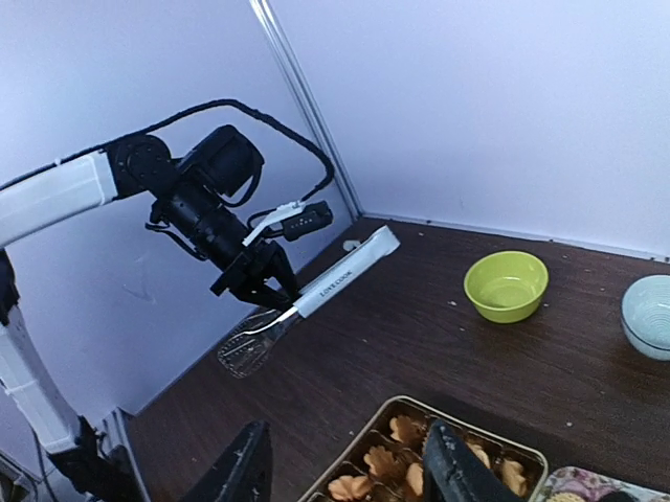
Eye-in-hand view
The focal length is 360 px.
The approach-axis offset between the TCP and the glossy green bowl at pixel (506, 284) is 35 cm.
Measured against the claw, the glossy green bowl at pixel (506, 284) lies right.
